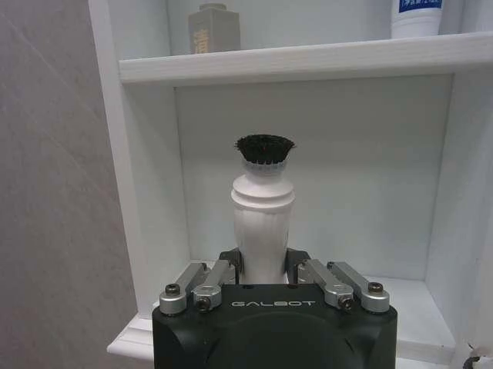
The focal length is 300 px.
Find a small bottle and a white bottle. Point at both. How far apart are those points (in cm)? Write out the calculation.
Small bottle: at (214, 26), depth ≈ 24.6 cm
White bottle: at (417, 18), depth ≈ 21.8 cm
Offset in the image plane ≈ 15.1 cm
Depth offset = 24.6 - 21.8 = 2.8 cm
Distance = √(offset in the image plane² + depth offset²) = √(15.1² + 2.8²) = 15.4 cm
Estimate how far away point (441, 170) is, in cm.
27.4
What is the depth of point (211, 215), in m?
0.340
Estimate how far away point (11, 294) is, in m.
0.454
